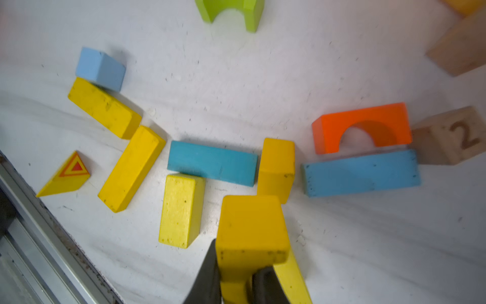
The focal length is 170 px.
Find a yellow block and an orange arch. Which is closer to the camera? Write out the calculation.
Yellow block: at (105, 109), depth: about 19.1 cm
Orange arch: at (383, 120), depth: about 13.0 cm
Compare the depths: 13.0 < 19.1
Closer to the camera: orange arch
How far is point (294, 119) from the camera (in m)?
0.17
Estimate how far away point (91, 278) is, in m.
0.21
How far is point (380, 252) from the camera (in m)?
0.15
